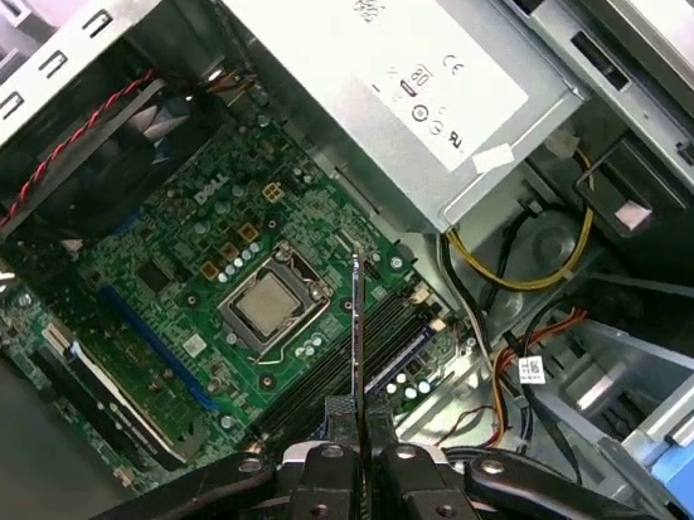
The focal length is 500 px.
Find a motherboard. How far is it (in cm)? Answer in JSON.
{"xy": [192, 330], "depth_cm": 33.7}
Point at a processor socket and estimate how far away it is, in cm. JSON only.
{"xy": [284, 293], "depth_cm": 33.2}
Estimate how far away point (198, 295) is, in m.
0.337
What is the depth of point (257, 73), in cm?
28.5
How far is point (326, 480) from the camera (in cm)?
9.9
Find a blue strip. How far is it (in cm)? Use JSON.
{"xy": [110, 296], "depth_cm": 32.8}
